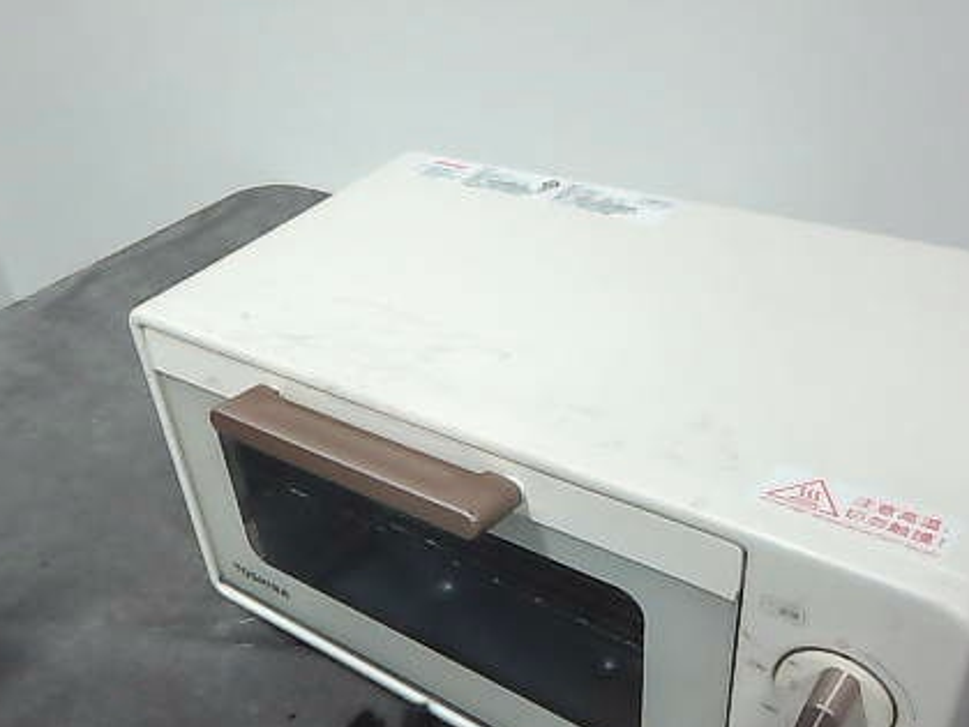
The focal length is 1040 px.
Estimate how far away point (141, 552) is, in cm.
65.0
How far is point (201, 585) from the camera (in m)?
0.620
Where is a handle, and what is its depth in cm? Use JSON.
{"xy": [453, 497], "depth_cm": 36.0}
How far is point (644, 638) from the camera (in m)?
0.368
